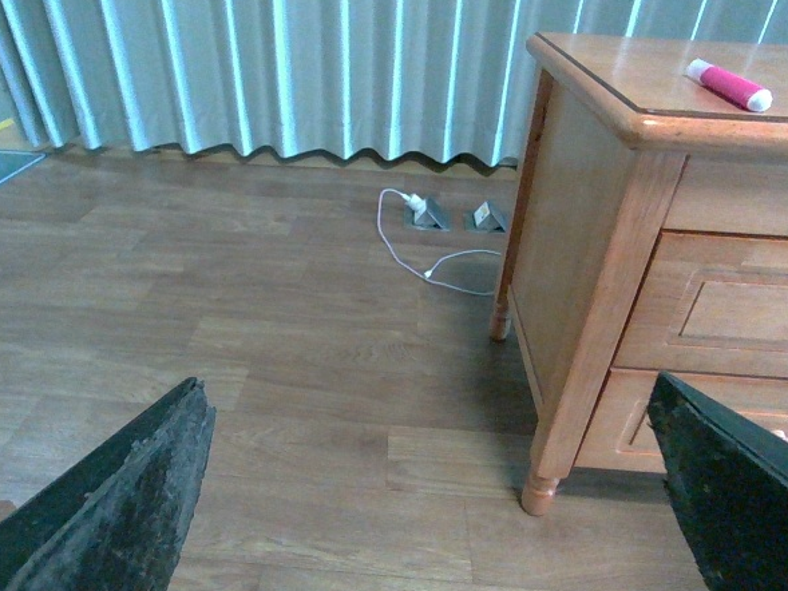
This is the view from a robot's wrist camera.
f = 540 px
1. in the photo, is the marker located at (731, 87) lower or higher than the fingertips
The marker located at (731, 87) is higher in the photo.
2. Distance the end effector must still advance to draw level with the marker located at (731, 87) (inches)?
Looking down the gripper's axis, the fingertips are behind the marker located at (731, 87) by 13.9 inches.
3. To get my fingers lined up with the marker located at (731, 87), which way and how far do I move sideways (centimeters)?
The lateral offset of the marker located at (731, 87) from the gripper fingertips is 26.8 centimeters to the right.
